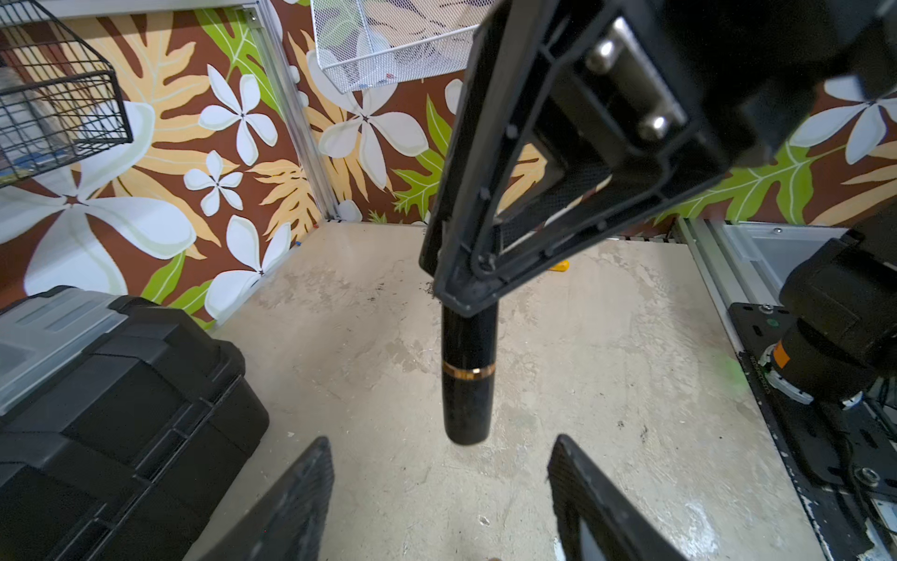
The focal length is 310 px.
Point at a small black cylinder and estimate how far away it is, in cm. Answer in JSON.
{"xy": [468, 334], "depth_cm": 10.3}
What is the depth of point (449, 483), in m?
0.301
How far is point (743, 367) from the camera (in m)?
0.348
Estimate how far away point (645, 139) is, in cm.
7.8
